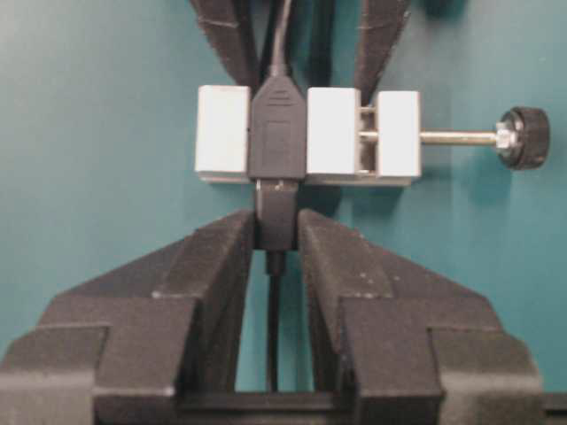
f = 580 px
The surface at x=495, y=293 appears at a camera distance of 14.4 centimetres.
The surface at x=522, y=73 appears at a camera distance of 14.7 centimetres.
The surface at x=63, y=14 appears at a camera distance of 15.1 centimetres.
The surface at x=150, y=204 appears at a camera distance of 14.6 centimetres.
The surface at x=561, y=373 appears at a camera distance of 14.3 centimetres.
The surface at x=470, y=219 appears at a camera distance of 14.5 centimetres.
